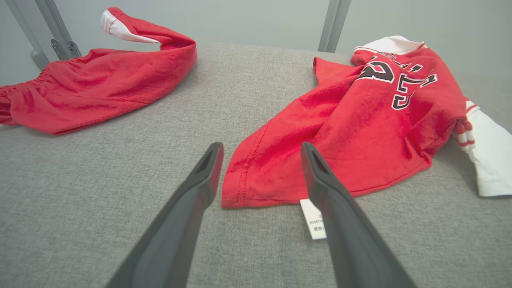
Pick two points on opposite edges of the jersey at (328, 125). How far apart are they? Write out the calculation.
Real size ≈ 21.2 cm
Edge pixels: (246, 137), (466, 105)
Size in the image = √((466 − 246)² + (137 − 105)²) = 222 px
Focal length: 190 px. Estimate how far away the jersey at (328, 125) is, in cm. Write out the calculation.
Depth = focal length × real size / size in the image = 190 × 21.2 / 222 = 18.1 cm
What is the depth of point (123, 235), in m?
0.139
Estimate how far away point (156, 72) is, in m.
0.218
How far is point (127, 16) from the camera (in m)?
0.233
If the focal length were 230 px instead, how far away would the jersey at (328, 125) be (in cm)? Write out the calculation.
Depth = focal length × real size / size in the image = 230 × 21.2 / 222 = 22.0 cm
